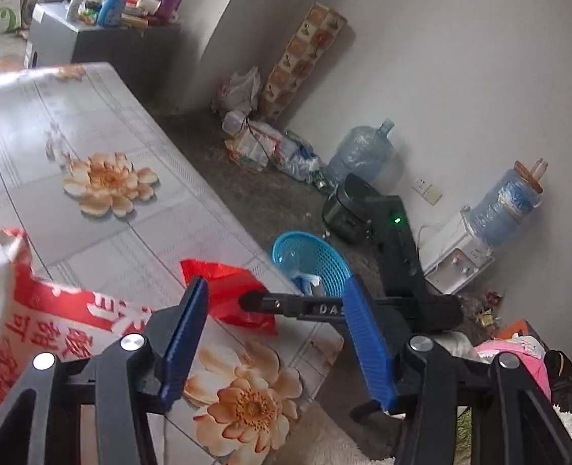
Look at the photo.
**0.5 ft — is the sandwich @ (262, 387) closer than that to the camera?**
I'd need a view that shows the sandwich, and this one doesn't.

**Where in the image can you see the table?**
(19, 151)

